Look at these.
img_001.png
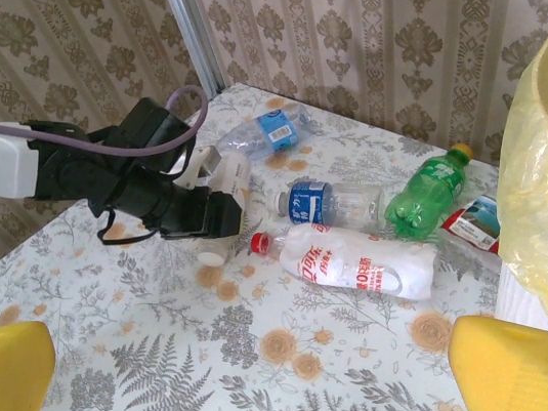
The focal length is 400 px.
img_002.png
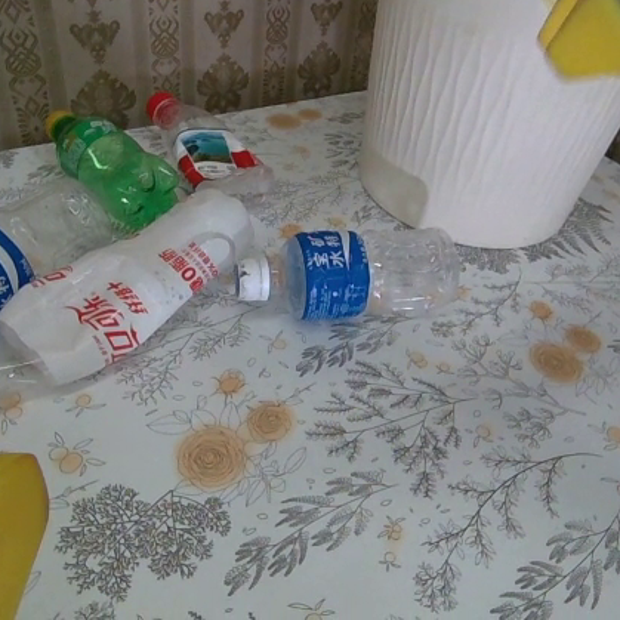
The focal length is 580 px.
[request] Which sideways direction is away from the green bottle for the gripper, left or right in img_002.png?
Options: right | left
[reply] right
